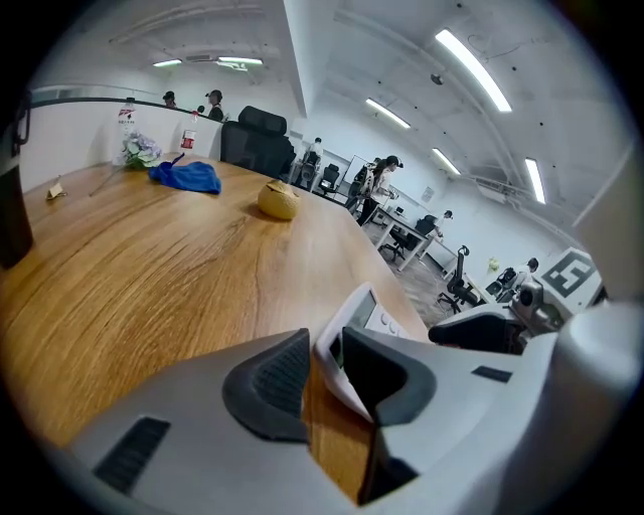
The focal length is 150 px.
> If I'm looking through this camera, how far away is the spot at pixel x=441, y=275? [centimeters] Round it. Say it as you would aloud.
Three hundred seventy-two centimetres.
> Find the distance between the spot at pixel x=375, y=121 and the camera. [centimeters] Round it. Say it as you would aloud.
Three hundred thirty centimetres.
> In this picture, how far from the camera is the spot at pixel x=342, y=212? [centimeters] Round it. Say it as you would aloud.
Sixty-eight centimetres.
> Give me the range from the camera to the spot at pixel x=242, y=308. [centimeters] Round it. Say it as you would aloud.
Thirteen centimetres.
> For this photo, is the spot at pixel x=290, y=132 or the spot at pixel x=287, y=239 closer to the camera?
The spot at pixel x=287, y=239.
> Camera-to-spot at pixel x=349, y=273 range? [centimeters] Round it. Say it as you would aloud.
Twenty-seven centimetres.
